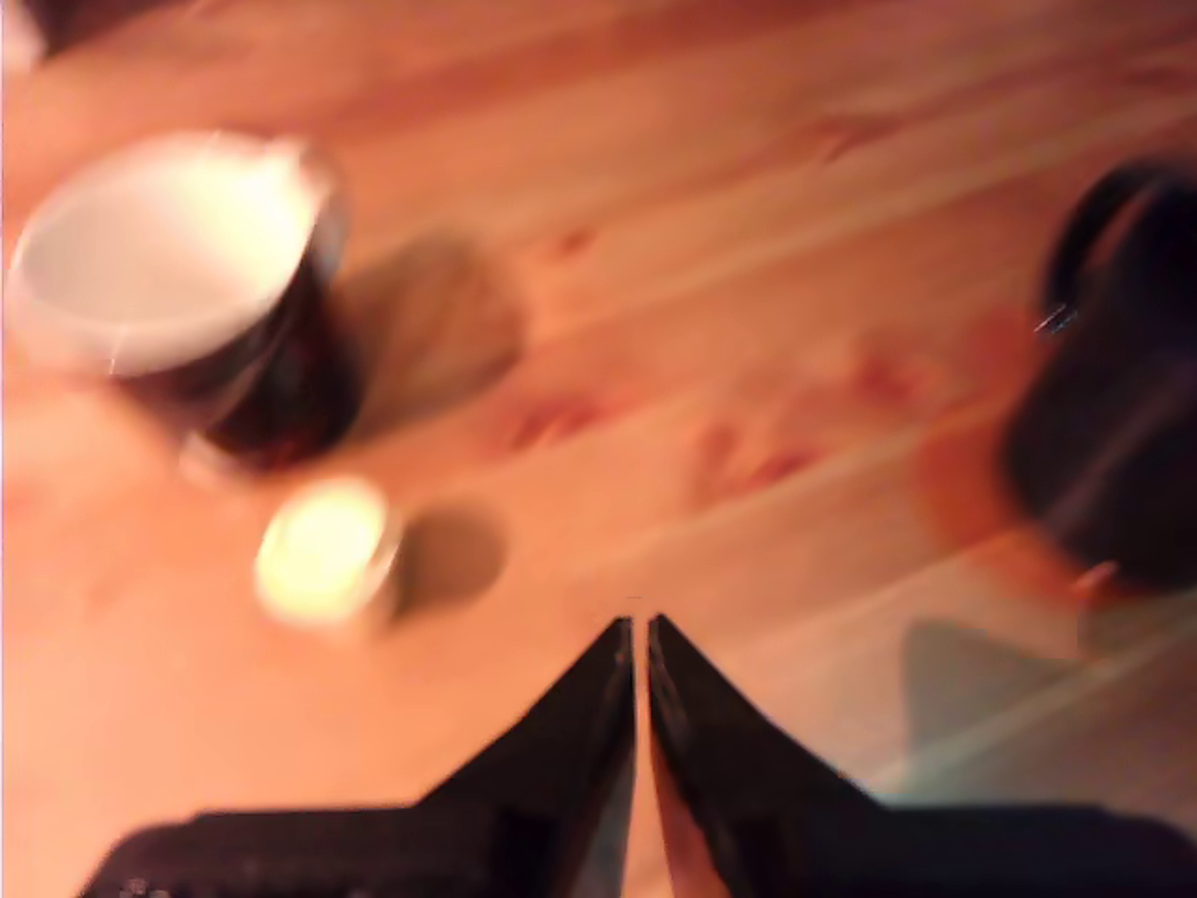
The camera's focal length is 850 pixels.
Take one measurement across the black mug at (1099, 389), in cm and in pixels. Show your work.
Real span ≈ 12.0 cm
Endpoints: (1099, 180), (1099, 564)
Span in the image = 564 - 180 = 384 px
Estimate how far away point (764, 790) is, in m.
0.081
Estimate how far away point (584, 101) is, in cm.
40.1
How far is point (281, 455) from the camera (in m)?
0.275
